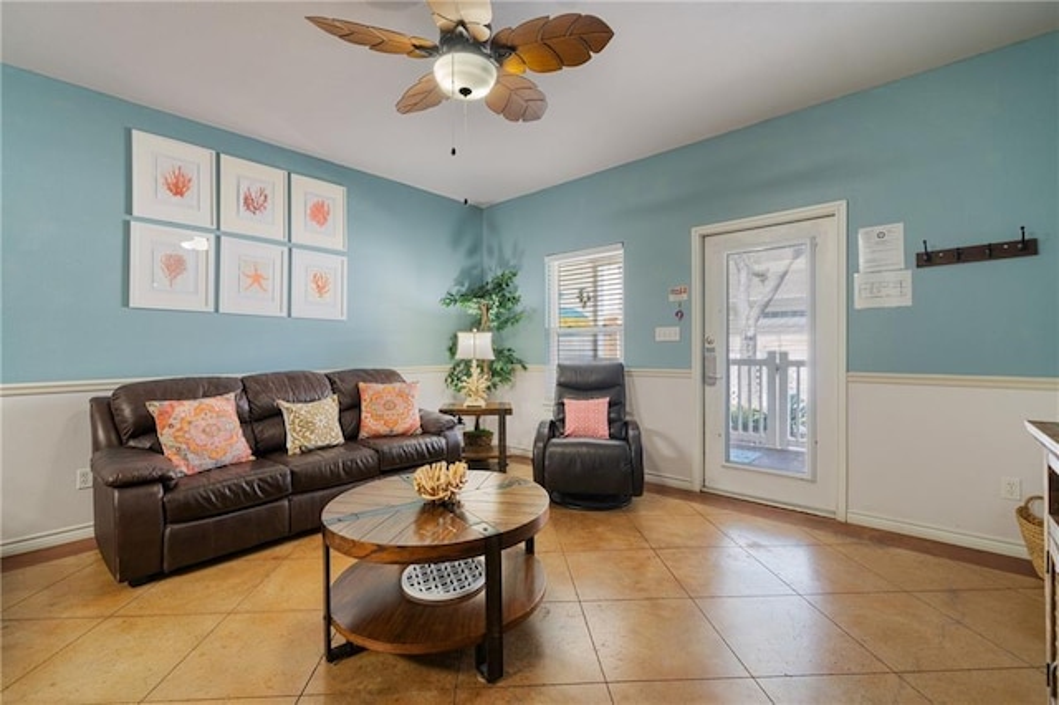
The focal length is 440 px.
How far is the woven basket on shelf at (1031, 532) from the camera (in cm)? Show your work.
Opposite edges: (1037, 495), (1040, 579)
Actual size ≈ 39.1 cm
Apparent size = √((1040 − 1037)² + (579 − 495)²) = 84 px
Distance from the camera = focal length × actual size / apparent size = 440 × 39.1 / 84 = 204.8 cm
